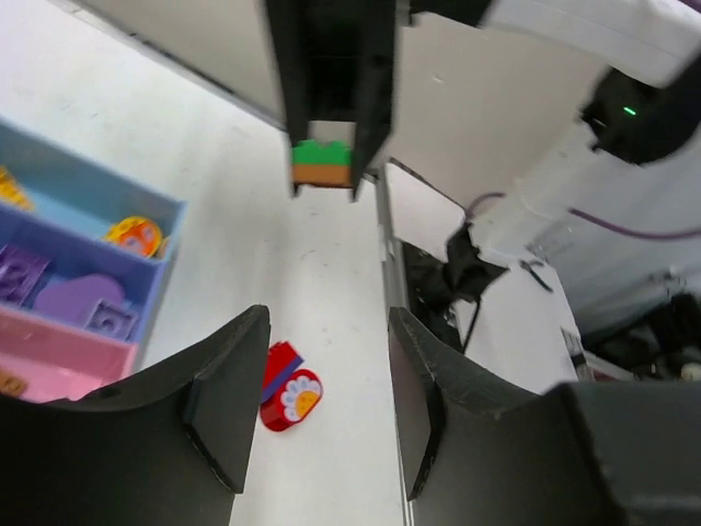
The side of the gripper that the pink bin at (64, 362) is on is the left.
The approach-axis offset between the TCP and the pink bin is 6.7cm.
